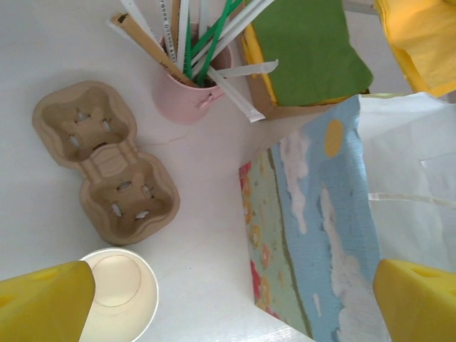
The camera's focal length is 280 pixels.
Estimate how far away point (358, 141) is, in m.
0.20
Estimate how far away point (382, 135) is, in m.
0.31
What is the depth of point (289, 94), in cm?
44.7
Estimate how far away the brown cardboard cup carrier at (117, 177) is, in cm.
34.5
